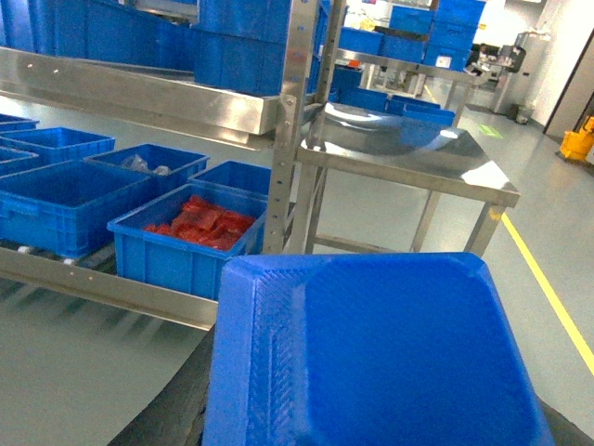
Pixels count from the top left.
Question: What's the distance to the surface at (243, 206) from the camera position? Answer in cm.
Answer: It's 140.5 cm away.

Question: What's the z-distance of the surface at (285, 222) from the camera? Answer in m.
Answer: 1.024 m.

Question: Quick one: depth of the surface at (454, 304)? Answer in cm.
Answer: The depth is 6.3 cm.

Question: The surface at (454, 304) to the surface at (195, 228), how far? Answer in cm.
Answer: 124.2 cm

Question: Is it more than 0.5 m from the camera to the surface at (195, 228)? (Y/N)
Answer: Y

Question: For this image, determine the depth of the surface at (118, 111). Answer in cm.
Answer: 77.7 cm.

